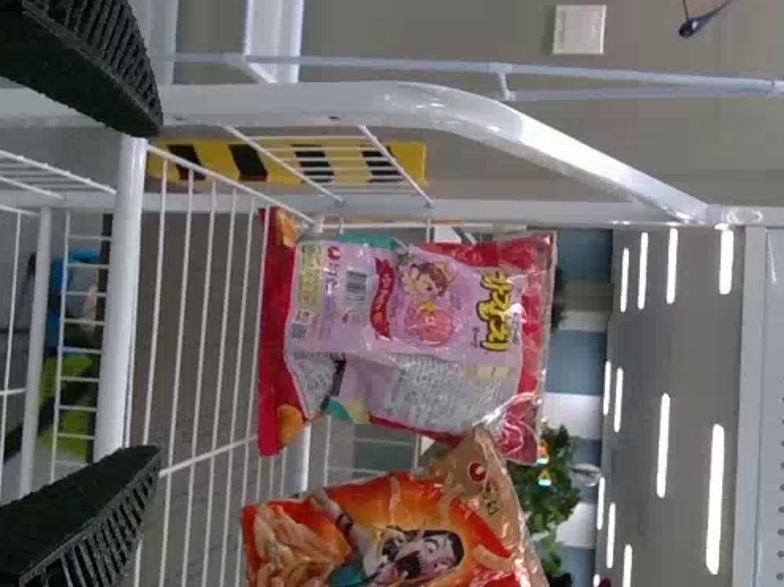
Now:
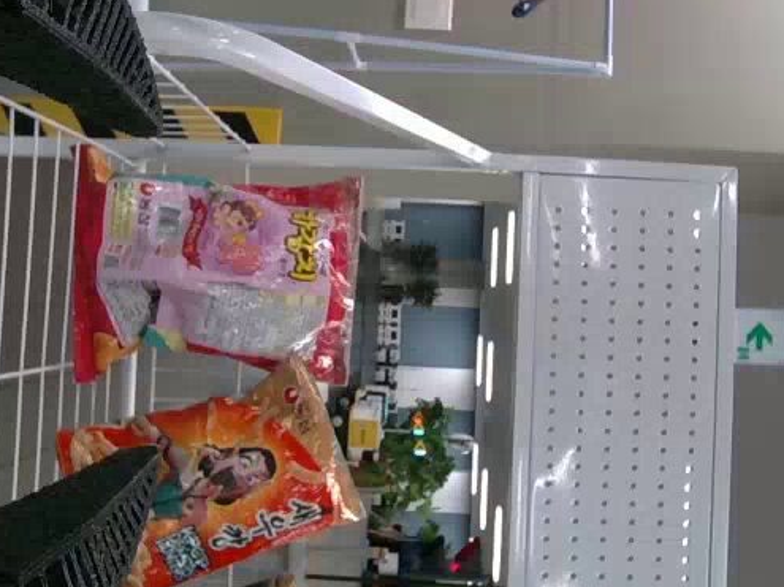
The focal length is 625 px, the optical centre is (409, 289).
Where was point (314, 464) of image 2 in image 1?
[503, 549]
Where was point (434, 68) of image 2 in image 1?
[588, 95]
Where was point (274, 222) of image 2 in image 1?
[465, 286]
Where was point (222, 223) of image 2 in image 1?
[411, 289]
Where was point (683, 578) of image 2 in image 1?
out of view
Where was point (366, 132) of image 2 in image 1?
[511, 161]
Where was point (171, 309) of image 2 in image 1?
[356, 380]
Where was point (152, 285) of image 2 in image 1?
[340, 356]
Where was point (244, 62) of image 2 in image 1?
[476, 131]
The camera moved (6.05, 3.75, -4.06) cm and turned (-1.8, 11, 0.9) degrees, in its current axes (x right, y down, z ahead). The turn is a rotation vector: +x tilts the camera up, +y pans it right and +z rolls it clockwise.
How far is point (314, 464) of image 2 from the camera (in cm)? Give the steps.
Same point in image 1: (503, 549)
Lens distortion: small
Corrected for the turn = (503, 549) rotated by (1.8, -11, -0.9) degrees = (386, 523)
Shift in x = 386 − 314 = 72 px
Pixels from centre = 386 − 409 = -23 px
Depth = (focal length × move right − pixels from centre × move ahead) ÷ shift = (625 × 6.05 − (-23) × (-4.06)) ÷ 72 = (3781.25 − 93.38) ÷ 72 = 3687.87 ÷ 72 = 51.2 cm
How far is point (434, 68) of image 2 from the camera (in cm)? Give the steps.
Same point in image 1: (588, 95)
Lens distortion: small
Corrected for the turn = (588, 95) rotated by (1.8, -11, -0.9) degrees = (462, 79)
Shift in x = 462 − 434 = 28 px
Pixels from centre = 462 − 409 = 53 px
Depth = (focal length × move right − pixels from centre × move ahead) ÷ shift = (625 × 6.05 − 53 × (-4.06)) ÷ 28 = (3781.25 − (-215.18)) ÷ 28 = 3996.43 ÷ 28 = 142.7 cm
